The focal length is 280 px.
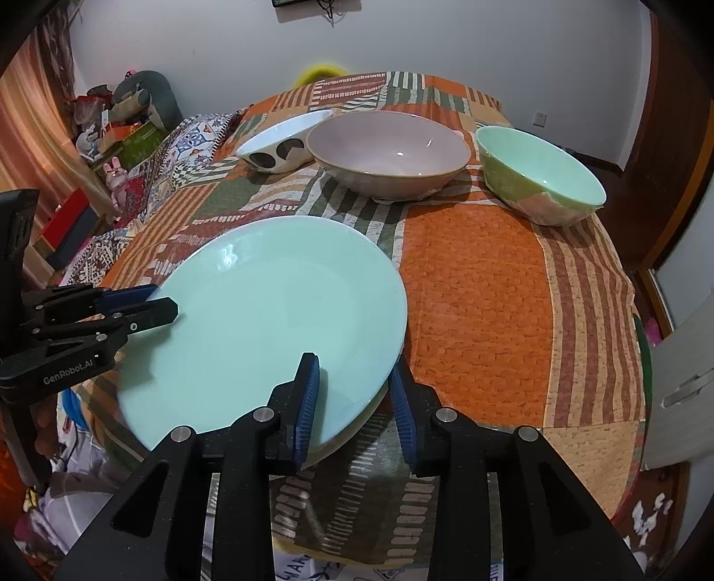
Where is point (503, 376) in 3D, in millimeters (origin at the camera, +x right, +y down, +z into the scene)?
(93, 48, 144)

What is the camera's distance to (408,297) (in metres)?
0.17

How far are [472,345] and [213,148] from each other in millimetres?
797

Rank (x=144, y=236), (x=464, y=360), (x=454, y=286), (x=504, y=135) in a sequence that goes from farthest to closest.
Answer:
(x=144, y=236) > (x=504, y=135) > (x=454, y=286) > (x=464, y=360)

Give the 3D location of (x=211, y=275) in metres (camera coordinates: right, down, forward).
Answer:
(-0.110, -0.018, 0.199)

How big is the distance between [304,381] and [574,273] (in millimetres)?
212

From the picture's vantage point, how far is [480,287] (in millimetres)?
172

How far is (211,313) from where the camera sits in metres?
0.18

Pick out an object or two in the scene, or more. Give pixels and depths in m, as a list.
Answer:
- table (478, 286): 0.172 m

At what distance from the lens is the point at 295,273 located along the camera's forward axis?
188 millimetres

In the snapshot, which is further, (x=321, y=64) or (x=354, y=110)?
(x=321, y=64)

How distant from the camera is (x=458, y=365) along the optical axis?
0.492 ft

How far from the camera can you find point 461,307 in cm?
16.7

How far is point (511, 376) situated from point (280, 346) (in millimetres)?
141

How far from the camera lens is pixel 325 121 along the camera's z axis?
0.839ft

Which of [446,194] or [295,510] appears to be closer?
[295,510]

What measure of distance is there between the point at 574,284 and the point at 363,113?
0.28 meters

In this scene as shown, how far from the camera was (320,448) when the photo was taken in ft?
0.32
